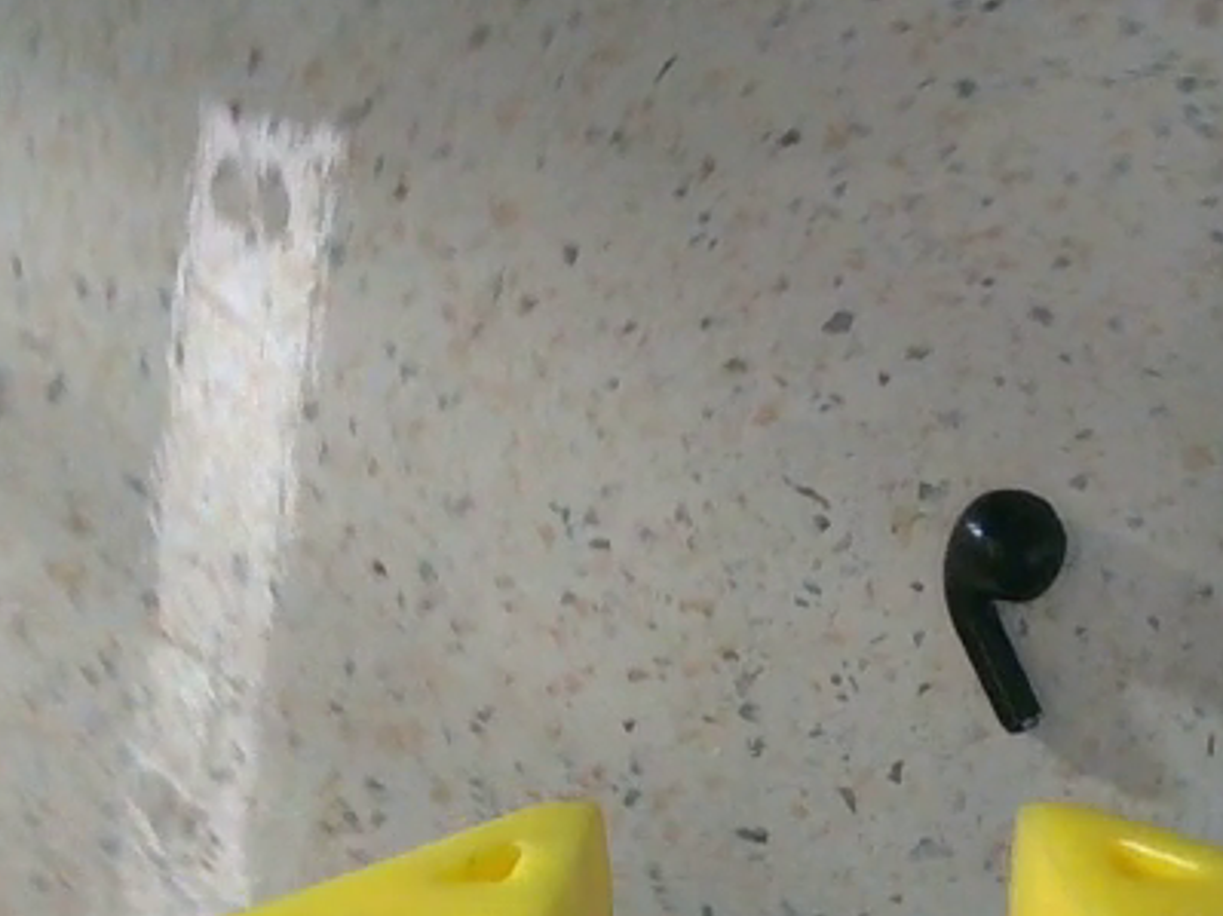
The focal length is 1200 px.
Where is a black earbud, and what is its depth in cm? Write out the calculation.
Location: (1006, 540)
Endpoints: (984, 689), (1014, 493)
Size in pixels = √((1014 − 984)² + (689 − 493)²) = 198 px
Physical size ≈ 2.8 cm
Distance from the camera = focal length × physical size / size in pixels = 1200 × 2.8 / 198 = 17.0 cm
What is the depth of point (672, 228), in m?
0.174
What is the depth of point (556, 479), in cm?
17.2
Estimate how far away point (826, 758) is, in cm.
16.8
